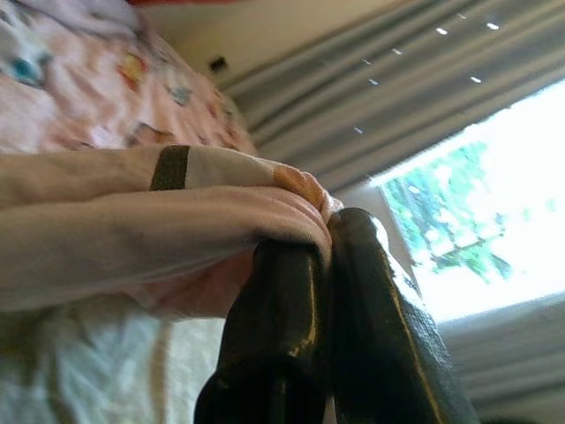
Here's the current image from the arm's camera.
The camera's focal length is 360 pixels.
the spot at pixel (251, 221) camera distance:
7.4 centimeters.
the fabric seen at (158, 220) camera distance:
7.7 centimeters.
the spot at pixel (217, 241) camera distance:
7.5 centimeters.
